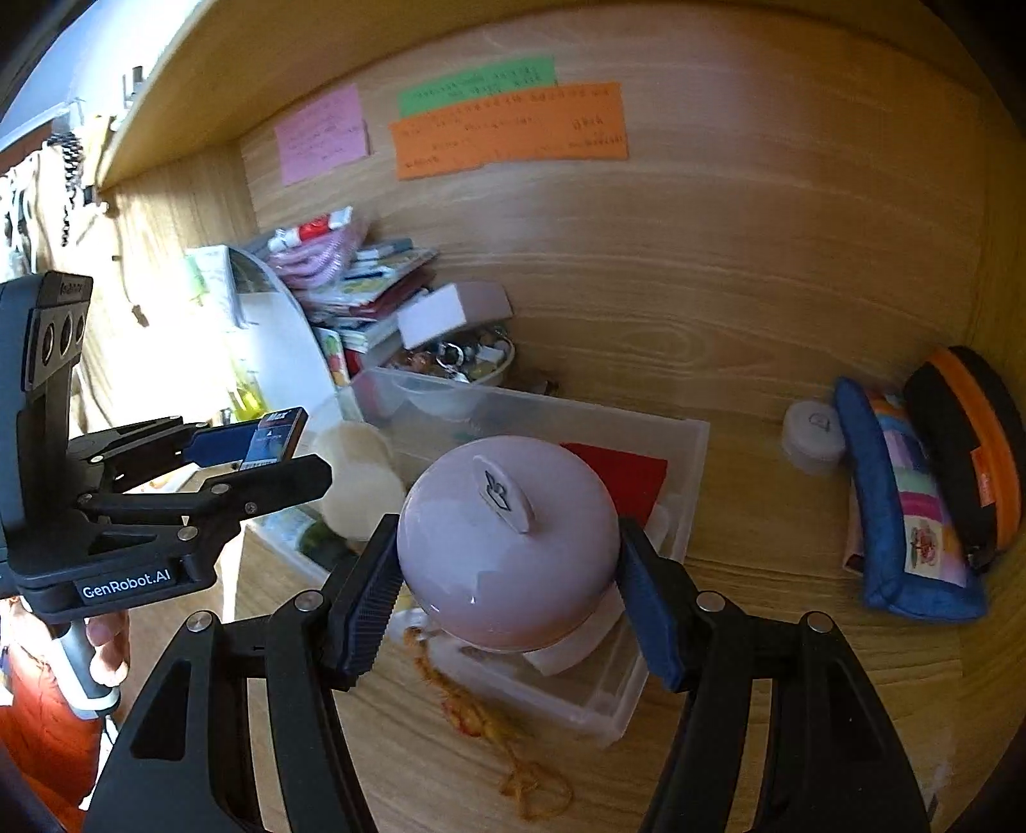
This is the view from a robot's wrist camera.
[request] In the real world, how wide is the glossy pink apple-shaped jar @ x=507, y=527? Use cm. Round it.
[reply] About 6 cm
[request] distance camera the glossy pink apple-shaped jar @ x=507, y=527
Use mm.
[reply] About 90 mm
